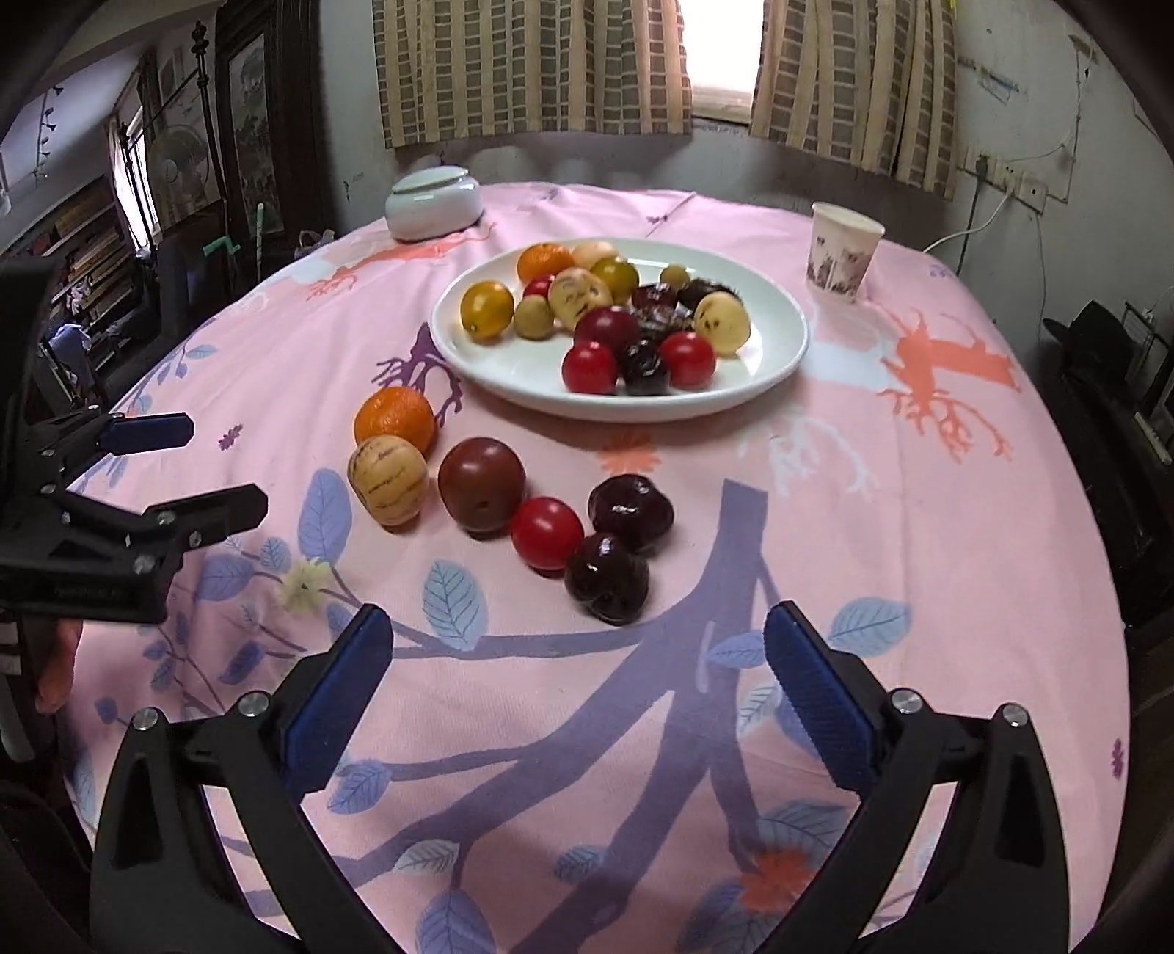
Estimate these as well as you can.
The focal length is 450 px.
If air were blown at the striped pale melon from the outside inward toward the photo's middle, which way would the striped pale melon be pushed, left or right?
Right.

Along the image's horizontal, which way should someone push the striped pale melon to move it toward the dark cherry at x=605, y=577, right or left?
Right.

